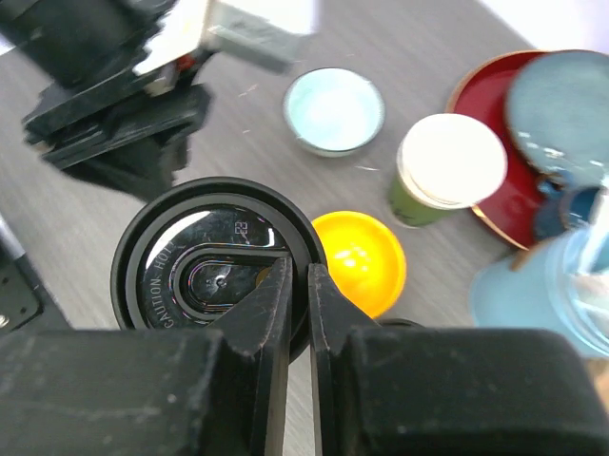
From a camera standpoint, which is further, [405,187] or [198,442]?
[405,187]

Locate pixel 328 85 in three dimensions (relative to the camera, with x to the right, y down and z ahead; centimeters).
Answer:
(2.8, -17.3, 45.1)

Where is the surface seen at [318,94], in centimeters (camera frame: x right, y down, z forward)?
(1.5, -16.4, 45.7)

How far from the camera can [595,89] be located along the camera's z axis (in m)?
0.490

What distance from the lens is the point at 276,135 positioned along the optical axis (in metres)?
0.471

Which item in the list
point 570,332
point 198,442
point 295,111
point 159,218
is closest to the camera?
point 198,442

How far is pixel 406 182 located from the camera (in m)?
0.343

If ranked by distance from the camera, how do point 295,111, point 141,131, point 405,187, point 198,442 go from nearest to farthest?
point 198,442
point 141,131
point 405,187
point 295,111

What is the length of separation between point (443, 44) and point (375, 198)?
0.268m

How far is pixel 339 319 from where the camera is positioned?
0.285 ft

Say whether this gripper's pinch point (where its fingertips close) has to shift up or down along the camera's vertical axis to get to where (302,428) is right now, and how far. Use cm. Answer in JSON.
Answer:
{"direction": "down", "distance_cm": 18.4}

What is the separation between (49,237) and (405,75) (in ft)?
1.610

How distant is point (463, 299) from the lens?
419 millimetres

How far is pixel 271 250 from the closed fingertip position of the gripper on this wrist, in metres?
0.014

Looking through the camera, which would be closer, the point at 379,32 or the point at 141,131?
the point at 141,131

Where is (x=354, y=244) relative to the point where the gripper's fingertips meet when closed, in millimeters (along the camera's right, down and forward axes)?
(55, 0, 253)

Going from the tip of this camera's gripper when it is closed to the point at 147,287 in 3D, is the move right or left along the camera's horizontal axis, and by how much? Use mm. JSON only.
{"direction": "left", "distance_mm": 60}

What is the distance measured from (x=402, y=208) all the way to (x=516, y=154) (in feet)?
0.658

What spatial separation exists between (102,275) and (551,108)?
1.941 ft

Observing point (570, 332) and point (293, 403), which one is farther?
point (293, 403)

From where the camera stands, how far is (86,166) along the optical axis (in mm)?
213

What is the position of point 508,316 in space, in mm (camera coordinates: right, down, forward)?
(192, 85, 350)

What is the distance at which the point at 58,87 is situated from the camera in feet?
0.590

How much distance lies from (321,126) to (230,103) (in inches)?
4.86

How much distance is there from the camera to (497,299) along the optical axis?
1.201ft

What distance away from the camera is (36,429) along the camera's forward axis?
2.9 cm

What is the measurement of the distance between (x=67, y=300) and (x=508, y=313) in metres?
0.451
